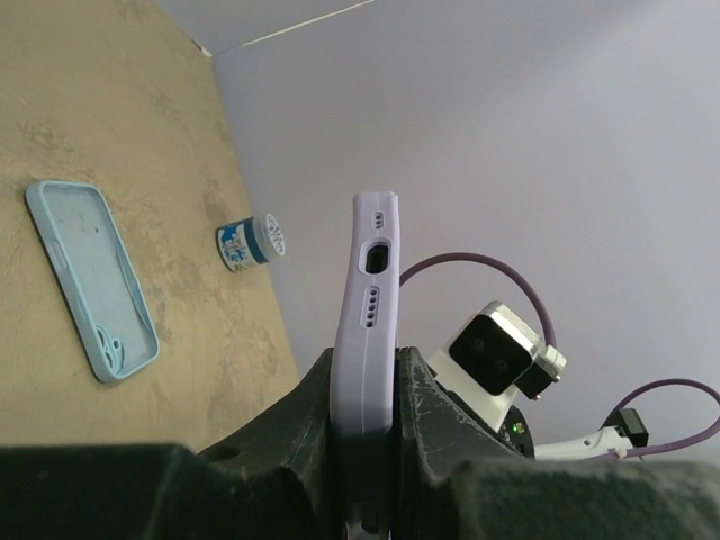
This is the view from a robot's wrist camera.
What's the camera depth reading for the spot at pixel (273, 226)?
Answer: 664 mm
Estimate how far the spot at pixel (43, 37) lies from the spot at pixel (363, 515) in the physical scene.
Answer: 482 mm
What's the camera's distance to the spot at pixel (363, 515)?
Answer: 98 mm
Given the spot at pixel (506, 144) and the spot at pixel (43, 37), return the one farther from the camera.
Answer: the spot at pixel (506, 144)
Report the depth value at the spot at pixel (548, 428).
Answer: 760 mm
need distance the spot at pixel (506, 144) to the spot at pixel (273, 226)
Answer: 411 mm
